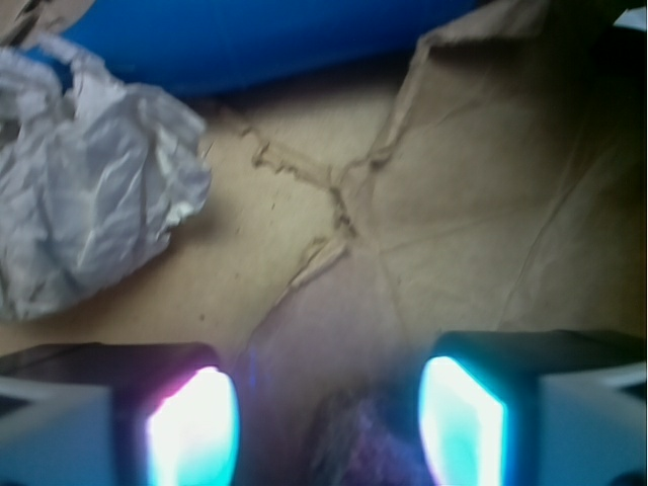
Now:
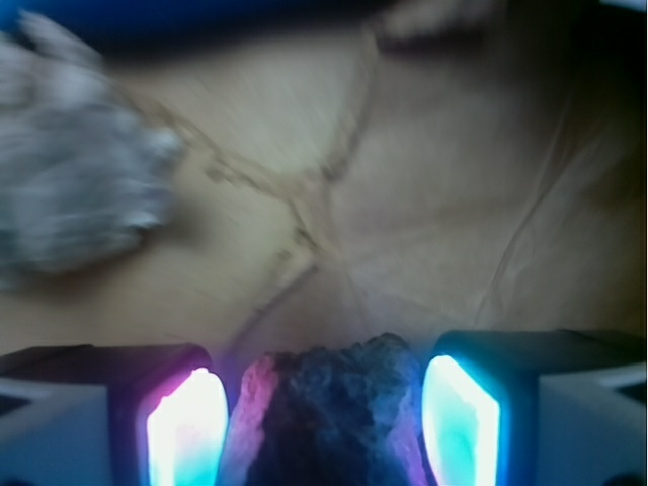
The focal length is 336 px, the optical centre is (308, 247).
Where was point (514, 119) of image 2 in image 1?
[541, 126]
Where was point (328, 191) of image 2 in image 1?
[373, 181]
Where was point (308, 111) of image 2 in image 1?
[353, 110]
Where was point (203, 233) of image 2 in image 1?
[248, 217]
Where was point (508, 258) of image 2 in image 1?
[535, 253]
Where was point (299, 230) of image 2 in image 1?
[340, 217]
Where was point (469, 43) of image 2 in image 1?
[504, 54]
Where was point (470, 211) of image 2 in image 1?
[500, 207]
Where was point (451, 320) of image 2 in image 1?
[480, 311]
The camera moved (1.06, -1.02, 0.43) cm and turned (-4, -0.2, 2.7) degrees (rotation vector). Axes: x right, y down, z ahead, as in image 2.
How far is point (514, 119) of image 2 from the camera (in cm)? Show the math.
Same point in image 1: (541, 126)
Lens distortion: too large to triangulate
Depth by eye ≈ 7.7 cm
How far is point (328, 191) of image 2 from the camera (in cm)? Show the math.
Same point in image 1: (373, 181)
Lens distortion: small
With the camera's turn undone = (373, 181) rotated by (4, 0.2, -2.7) degrees = (372, 153)
Parallax in x = 372 − 328 = 44 px
Pixels from centre = 372 − 308 = 64 px
Depth = (focal length × move right − pixels from centre × move ahead) ÷ parallax = (336 × 1.06 − 64 × 0.43) ÷ 44 = (356.16 − 27.52) ÷ 44 = 328.64 ÷ 44 = 7.5 cm
